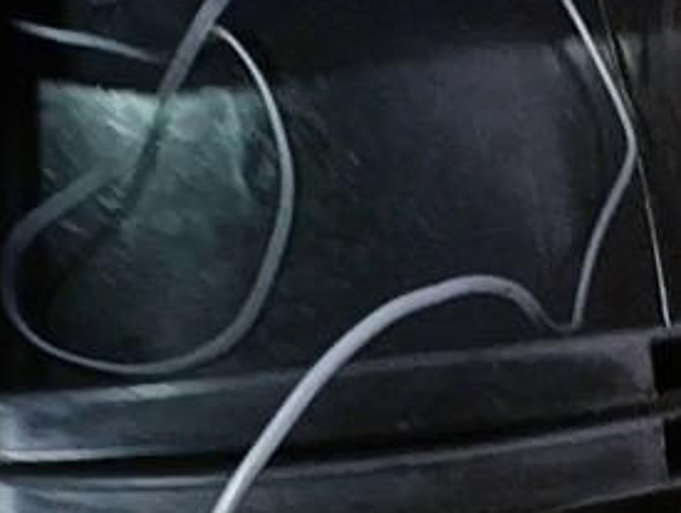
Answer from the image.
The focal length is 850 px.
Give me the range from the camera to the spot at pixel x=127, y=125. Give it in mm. roughly 189 millimetres
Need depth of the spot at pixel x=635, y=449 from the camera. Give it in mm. roughly 95 millimetres
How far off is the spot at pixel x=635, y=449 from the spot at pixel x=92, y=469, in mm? roughly 65 millimetres
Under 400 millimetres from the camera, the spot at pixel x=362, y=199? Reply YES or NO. YES
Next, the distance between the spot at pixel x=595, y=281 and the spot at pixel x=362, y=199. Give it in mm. roughly 52 millimetres
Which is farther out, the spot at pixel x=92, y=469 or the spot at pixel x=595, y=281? the spot at pixel x=595, y=281
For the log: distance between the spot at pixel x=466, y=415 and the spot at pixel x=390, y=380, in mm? roughly 10 millimetres
